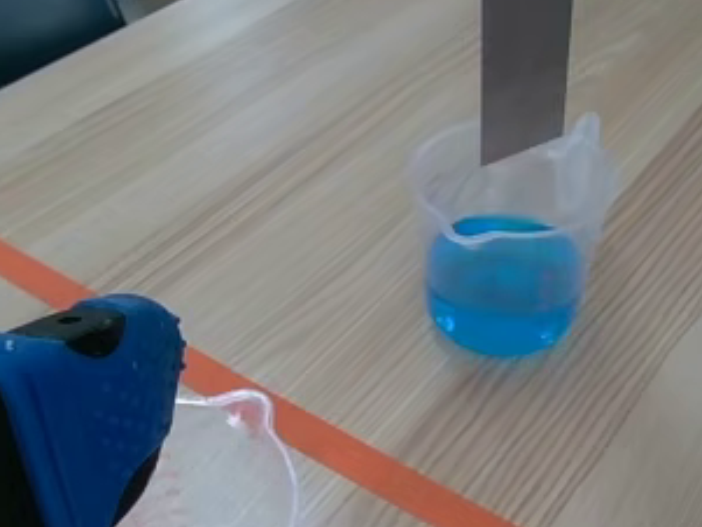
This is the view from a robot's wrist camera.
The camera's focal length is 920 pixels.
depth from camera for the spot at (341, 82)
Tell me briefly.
The spot at (341, 82) lies at roughly 65.0cm from the camera.

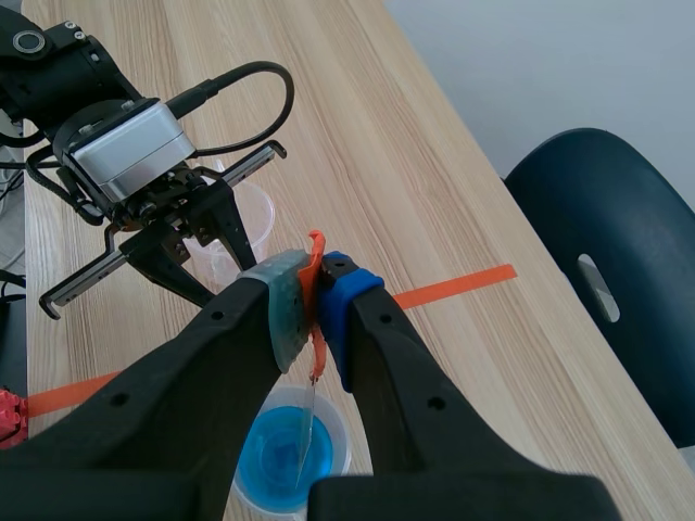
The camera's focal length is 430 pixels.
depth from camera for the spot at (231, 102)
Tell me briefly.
The spot at (231, 102) lies at roughly 59.5cm from the camera.

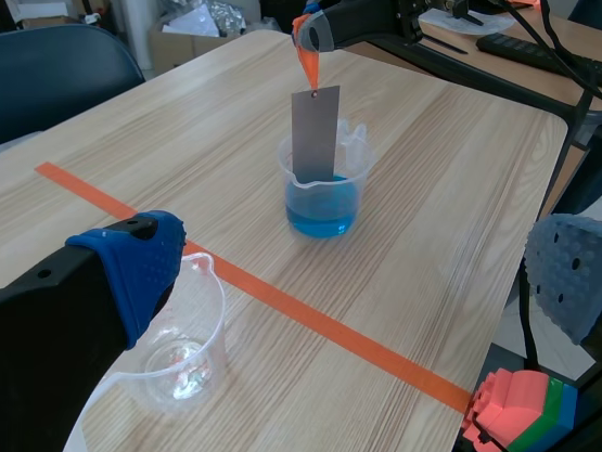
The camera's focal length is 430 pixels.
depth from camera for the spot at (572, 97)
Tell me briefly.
The spot at (572, 97) lies at roughly 69.0cm from the camera.

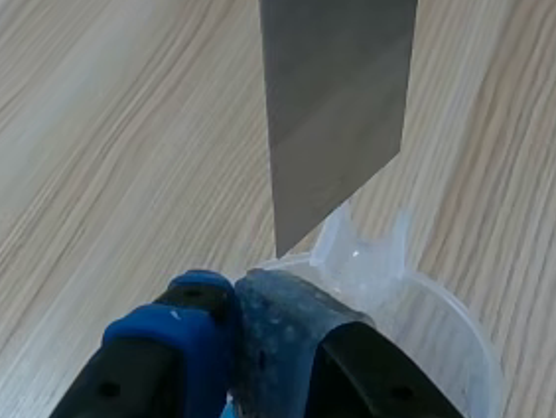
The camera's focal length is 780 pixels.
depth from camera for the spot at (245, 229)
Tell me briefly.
The spot at (245, 229) lies at roughly 38.0cm from the camera.

